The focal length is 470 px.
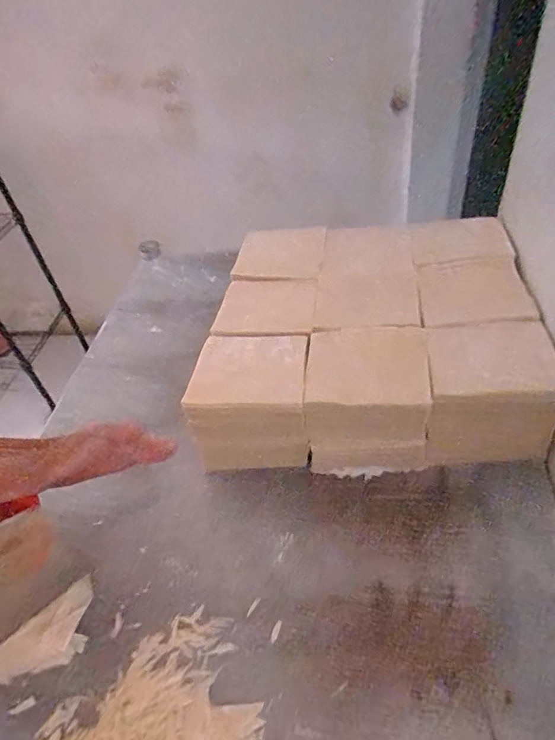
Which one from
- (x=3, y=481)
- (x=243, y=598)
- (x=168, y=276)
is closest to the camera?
(x=3, y=481)

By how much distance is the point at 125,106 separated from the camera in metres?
1.128

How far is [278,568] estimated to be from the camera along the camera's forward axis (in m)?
0.302

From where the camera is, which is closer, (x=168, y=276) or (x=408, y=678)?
(x=408, y=678)

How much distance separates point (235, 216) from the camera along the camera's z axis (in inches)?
48.51

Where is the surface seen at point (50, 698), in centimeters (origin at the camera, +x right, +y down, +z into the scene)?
(-12.5, 18.1, 26.0)

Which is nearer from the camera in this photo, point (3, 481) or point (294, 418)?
point (3, 481)

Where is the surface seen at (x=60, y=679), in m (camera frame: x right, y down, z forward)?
(-0.122, 0.174, 0.265)

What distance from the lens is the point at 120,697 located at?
25.6cm

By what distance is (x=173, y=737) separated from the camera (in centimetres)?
24.0

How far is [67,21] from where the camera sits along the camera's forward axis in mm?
1029

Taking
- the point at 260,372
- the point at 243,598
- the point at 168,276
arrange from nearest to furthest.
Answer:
the point at 243,598 < the point at 260,372 < the point at 168,276

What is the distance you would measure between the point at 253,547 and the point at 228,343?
14.5 centimetres

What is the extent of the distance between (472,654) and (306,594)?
0.312 ft

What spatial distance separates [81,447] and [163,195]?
1.163 meters

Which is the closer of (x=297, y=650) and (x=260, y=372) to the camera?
(x=297, y=650)

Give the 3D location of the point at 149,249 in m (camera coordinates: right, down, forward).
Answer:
(-0.147, -0.139, 0.542)

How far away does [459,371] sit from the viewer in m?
0.340

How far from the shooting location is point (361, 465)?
0.334 m

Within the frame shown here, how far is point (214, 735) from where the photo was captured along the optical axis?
9.42 inches

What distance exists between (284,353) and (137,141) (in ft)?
3.553

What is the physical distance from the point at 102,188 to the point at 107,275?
9.28 inches

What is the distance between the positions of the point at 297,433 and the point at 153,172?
1.111 m
